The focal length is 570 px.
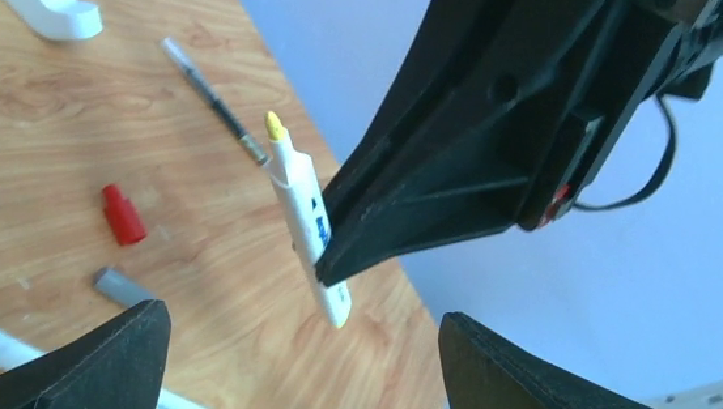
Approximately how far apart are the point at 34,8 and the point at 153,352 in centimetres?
27.4

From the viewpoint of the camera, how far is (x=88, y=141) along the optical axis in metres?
0.313

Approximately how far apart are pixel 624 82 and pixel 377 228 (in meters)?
0.087

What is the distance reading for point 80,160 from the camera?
300 millimetres

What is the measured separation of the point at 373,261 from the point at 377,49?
0.550 meters

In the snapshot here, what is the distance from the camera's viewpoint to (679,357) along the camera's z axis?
0.683 meters

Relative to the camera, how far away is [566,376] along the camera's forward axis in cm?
10.0

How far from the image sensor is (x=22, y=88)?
290 mm

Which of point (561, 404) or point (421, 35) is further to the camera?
point (421, 35)

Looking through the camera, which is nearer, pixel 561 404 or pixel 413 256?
pixel 561 404

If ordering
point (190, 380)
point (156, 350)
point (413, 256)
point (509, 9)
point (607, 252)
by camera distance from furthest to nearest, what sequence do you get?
point (413, 256), point (607, 252), point (190, 380), point (509, 9), point (156, 350)

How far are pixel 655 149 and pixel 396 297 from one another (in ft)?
1.061

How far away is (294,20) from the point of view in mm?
721

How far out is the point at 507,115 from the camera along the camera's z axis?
19.3 centimetres

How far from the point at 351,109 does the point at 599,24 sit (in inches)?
22.48

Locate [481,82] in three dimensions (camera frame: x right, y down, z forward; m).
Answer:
(0.034, -0.035, 0.173)

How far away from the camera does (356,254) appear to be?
0.608 ft

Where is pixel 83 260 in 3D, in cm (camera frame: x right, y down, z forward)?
(-13.8, 2.7, 26.5)

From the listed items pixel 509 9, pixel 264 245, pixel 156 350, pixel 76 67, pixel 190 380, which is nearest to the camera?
pixel 156 350

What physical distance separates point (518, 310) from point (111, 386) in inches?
26.48

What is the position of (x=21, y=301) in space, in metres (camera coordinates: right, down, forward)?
(-0.145, 0.041, 0.224)

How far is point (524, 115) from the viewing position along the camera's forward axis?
0.191 meters

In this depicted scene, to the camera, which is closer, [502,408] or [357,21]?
[502,408]
